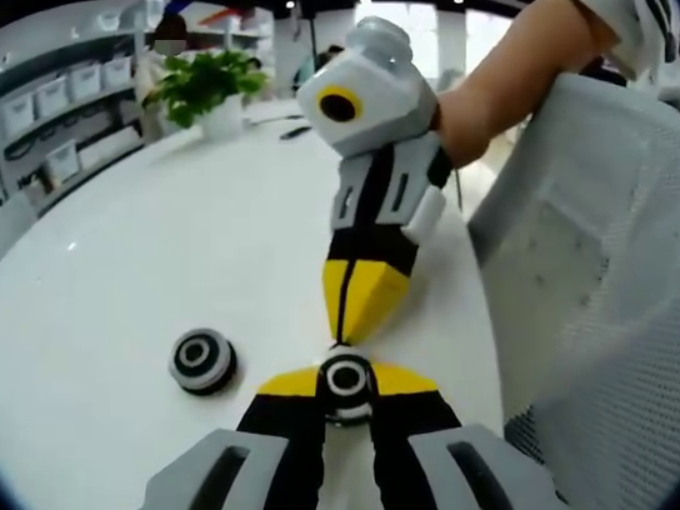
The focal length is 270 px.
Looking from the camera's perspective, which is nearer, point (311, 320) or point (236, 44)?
point (311, 320)

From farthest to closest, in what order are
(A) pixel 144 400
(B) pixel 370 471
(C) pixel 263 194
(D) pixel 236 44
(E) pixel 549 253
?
1. (D) pixel 236 44
2. (C) pixel 263 194
3. (E) pixel 549 253
4. (A) pixel 144 400
5. (B) pixel 370 471

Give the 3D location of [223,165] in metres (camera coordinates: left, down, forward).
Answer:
(0.227, -0.171, 0.458)

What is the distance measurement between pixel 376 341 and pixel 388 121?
13.3 cm

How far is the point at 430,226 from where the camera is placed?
138 mm

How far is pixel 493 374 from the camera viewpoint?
0.425ft

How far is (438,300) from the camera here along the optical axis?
0.592 feet

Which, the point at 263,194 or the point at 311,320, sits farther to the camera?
the point at 263,194

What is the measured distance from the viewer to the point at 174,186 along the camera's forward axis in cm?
40.1

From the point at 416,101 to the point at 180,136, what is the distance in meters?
1.148

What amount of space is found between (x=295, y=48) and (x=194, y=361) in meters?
4.756

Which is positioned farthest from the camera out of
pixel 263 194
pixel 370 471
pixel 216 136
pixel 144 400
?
pixel 216 136

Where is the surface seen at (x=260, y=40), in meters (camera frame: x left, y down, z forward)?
(1.239, -3.288, 2.969)

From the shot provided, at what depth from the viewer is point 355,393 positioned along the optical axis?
10.8 cm

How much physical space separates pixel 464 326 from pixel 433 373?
42 millimetres

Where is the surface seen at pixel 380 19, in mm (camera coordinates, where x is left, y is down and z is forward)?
(-24, -142, 112)

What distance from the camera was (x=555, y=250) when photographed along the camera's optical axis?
0.548 feet

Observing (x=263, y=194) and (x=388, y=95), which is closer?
(x=388, y=95)

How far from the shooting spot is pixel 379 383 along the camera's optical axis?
0.312ft

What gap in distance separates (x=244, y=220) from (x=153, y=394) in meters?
0.206

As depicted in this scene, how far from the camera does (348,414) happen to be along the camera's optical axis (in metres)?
0.109

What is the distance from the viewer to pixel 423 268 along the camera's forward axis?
0.208 m

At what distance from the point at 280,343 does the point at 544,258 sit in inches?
8.60
